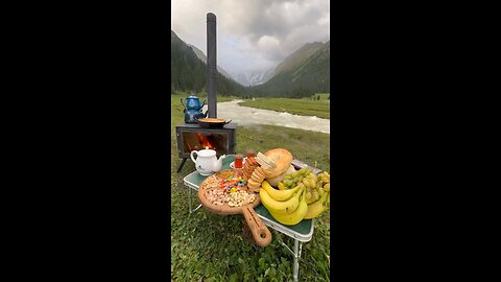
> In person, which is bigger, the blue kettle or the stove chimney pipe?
stove chimney pipe
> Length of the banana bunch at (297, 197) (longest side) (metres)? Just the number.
0.31
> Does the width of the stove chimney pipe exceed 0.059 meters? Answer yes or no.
Yes.
